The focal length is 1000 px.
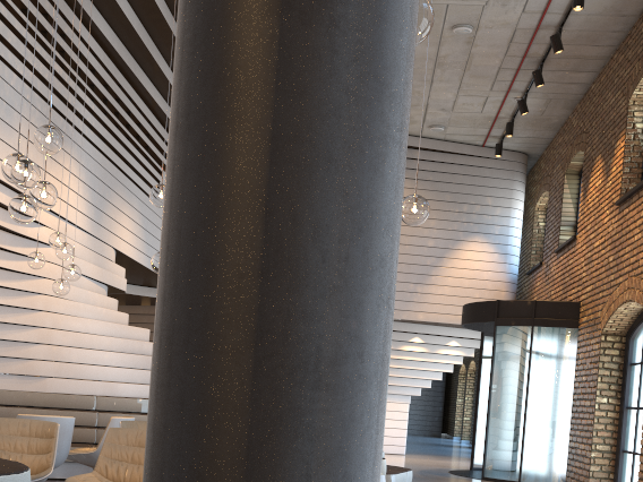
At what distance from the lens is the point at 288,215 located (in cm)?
143

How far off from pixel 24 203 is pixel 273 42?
4.46m

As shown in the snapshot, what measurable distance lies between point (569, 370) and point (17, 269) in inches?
331

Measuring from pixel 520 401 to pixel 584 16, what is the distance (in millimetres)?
5389

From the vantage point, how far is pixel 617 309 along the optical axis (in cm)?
1287

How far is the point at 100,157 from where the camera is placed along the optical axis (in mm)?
12660

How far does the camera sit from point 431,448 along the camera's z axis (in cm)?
2506

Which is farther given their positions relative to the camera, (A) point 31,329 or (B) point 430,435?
(B) point 430,435

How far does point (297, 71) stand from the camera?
1.46 meters

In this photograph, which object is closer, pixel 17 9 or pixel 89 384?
pixel 17 9

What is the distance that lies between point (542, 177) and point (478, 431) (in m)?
5.33

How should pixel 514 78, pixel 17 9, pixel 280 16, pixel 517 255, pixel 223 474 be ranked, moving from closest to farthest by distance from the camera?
1. pixel 223 474
2. pixel 280 16
3. pixel 17 9
4. pixel 514 78
5. pixel 517 255

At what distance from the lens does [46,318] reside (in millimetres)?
10830

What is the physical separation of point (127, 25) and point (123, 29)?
0.58 ft

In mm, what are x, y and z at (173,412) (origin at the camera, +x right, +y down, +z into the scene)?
(-216, 248, 1436)

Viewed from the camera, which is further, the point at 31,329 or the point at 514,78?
the point at 514,78

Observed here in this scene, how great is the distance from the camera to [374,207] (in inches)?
58.8

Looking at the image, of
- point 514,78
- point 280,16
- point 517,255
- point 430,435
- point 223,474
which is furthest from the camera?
point 430,435

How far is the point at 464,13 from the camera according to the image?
44.9 feet

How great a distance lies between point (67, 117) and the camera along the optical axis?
11.3 m

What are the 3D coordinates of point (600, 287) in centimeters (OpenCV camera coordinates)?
(375, 66, 1391)

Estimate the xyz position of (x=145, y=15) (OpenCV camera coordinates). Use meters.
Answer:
(-2.17, -2.73, 12.77)

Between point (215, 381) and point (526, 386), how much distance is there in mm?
14185
